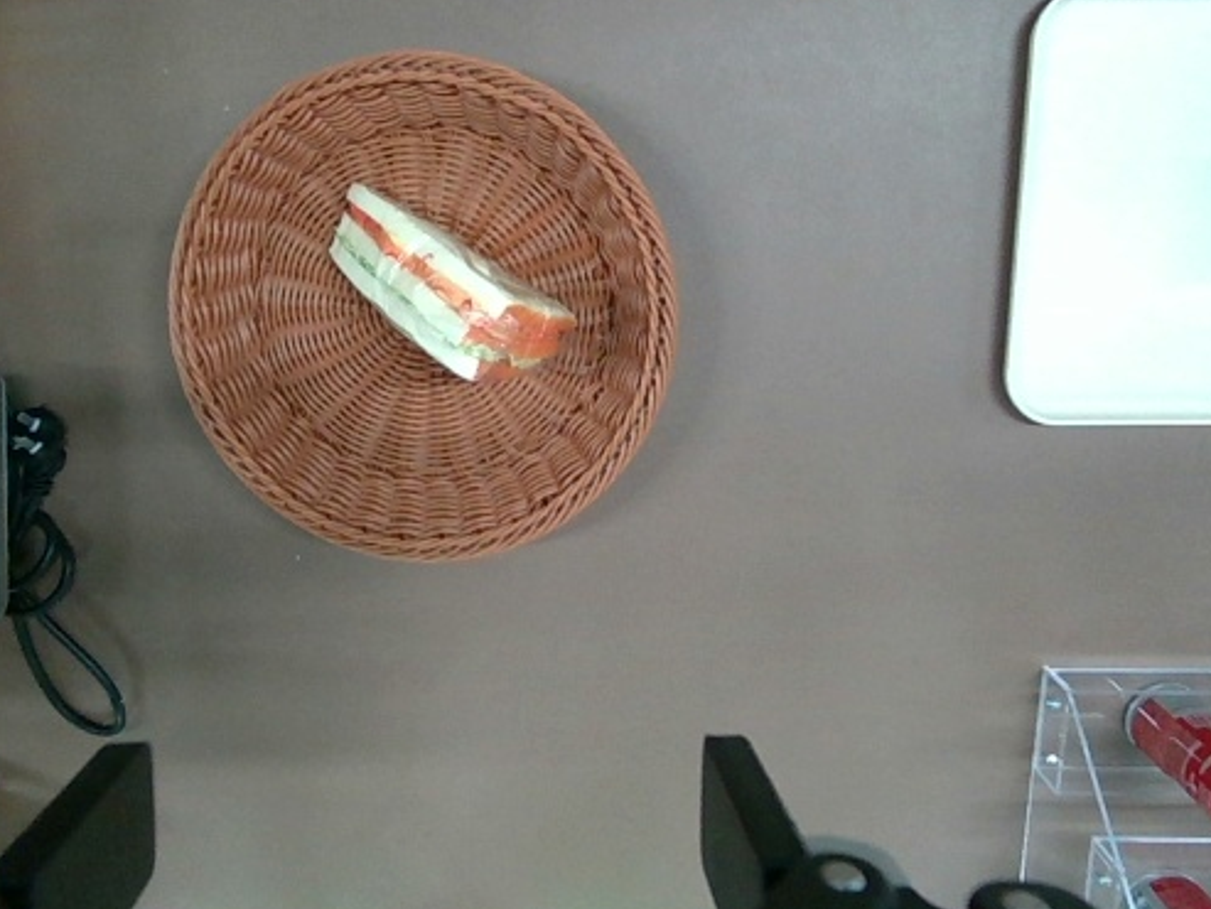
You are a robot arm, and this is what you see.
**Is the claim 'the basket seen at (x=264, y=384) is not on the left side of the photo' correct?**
No.

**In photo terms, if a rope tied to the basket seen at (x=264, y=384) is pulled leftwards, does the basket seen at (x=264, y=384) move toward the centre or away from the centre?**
Away from the centre.

